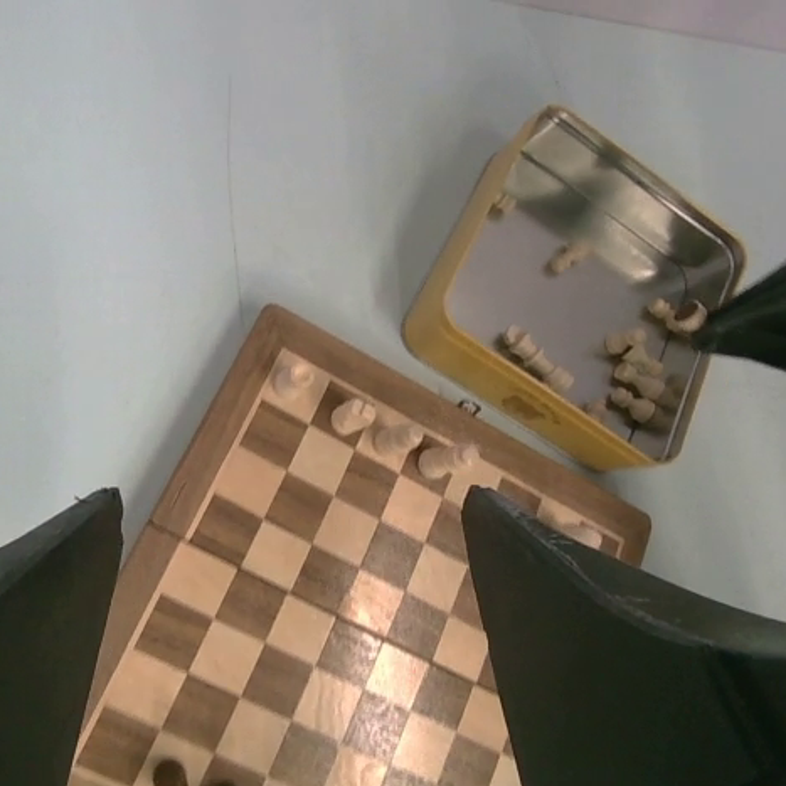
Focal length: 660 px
How far does the TCP still need to travel forward to reach the level of the board at pixel (297,652)? (in millimeters) Tell me briefly.
Around 41 mm to go.

